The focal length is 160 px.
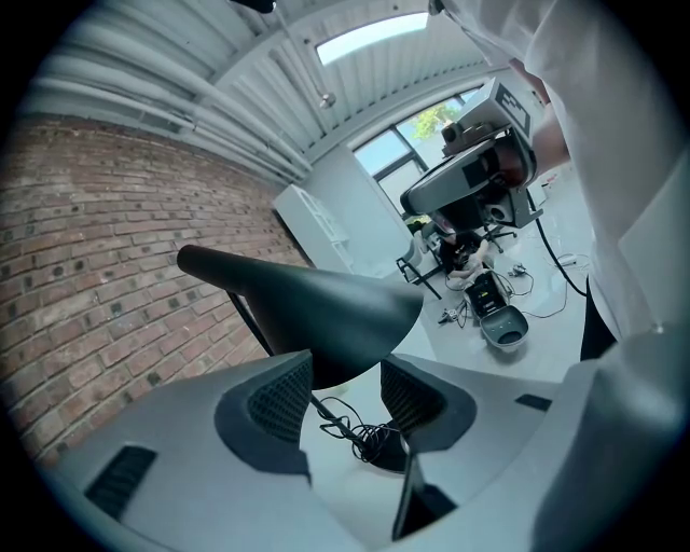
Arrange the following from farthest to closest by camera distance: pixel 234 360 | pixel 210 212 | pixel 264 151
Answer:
pixel 264 151 → pixel 210 212 → pixel 234 360

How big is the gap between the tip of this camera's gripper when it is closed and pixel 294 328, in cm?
4.6

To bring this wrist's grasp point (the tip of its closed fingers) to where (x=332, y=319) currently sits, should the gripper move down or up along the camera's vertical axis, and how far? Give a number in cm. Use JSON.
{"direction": "up", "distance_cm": 2.5}

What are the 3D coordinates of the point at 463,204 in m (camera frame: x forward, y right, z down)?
(0.150, 0.127, -0.077)

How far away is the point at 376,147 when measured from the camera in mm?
2438

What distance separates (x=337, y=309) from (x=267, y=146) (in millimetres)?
2149

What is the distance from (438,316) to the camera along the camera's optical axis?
66.54 inches

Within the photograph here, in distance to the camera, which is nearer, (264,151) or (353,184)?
(264,151)

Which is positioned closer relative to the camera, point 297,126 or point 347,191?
point 297,126

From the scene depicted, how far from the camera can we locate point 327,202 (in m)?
2.50

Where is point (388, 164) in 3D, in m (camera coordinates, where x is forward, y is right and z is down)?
(2.488, 0.724, -1.907)

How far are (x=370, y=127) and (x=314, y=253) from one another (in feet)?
7.82

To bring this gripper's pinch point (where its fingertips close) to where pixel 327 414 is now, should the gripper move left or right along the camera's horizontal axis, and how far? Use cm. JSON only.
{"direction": "left", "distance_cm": 3.9}

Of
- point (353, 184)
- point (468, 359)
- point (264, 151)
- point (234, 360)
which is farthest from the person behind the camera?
point (353, 184)

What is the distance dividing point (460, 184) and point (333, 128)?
3.07 metres

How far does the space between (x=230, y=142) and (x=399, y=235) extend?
243.0cm

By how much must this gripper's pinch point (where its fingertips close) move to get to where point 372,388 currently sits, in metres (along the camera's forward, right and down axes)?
(0.313, 0.068, 0.285)

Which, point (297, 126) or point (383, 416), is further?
point (297, 126)

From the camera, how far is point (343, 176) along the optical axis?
2389 millimetres

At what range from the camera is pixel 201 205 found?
708 mm

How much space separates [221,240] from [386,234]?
2.23 meters

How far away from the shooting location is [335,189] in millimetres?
2445

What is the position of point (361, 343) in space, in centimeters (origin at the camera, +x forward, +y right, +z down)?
(9.1, 0.9, 4.1)

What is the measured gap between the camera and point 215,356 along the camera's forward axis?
1.501ft

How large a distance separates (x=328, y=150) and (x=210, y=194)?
215.7 centimetres

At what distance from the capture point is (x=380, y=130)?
230.5 centimetres

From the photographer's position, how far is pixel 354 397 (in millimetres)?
420
